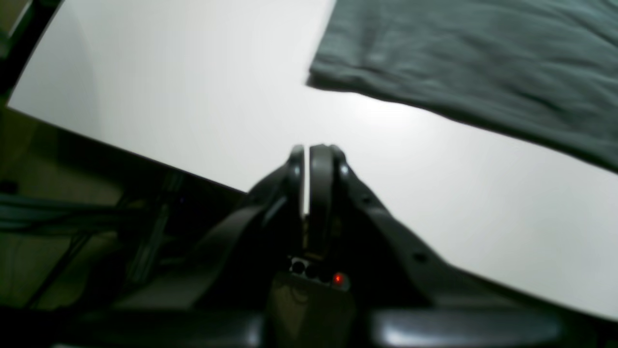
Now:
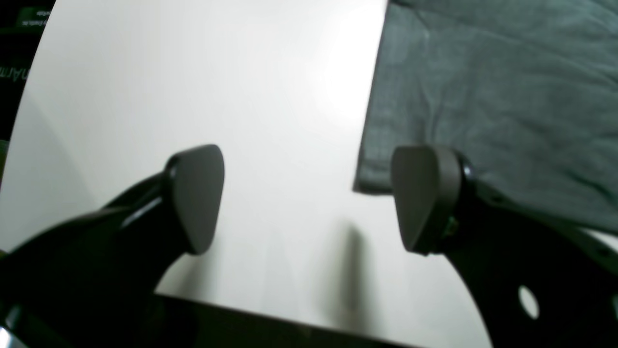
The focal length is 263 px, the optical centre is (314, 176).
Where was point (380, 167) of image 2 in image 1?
[330, 61]
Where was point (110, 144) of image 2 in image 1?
[115, 39]
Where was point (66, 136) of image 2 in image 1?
[85, 32]
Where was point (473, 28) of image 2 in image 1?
out of view
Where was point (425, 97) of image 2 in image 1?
[378, 13]
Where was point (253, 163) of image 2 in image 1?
[223, 59]
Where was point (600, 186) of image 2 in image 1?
[544, 101]
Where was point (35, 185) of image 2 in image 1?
[52, 66]
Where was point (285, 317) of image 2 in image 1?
[223, 186]
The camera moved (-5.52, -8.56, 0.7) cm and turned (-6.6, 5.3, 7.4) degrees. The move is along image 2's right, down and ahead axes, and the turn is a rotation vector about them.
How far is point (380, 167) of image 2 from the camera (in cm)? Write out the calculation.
Same point in image 1: (330, 61)
Lens distortion: small
With the camera's turn undone = (330, 61) rotated by (6.6, -5.3, -7.4) degrees = (288, 23)
Disparity in y = 23 − 167 = -144 px
Pixels from centre = 23 − 176 = -153 px
Depth = (focal length × move down − pixels from centre × move ahead) / disparity = (263 × (-8.56) − (-153) × 0.7) / (-144) = (-2251.28 − (-107.1)) / (-144) = -2144.18 / (-144) = 14.9 cm
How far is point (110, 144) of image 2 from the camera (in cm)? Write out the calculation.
Same point in image 1: (115, 39)
Lens distortion: small
With the camera's turn undone = (115, 39) rotated by (6.6, -5.3, -7.4) degrees = (36, 17)
Disparity in y = 17 − 144 = -127 px
Pixels from centre = 17 − 176 = -159 px
Depth = (focal length × move down − pixels from centre × move ahead) / disparity = (263 × (-8.56) − (-159) × 0.7) / (-127) = (-2251.28 − (-111.3)) / (-127) = -2139.98 / (-127) = 16.9 cm
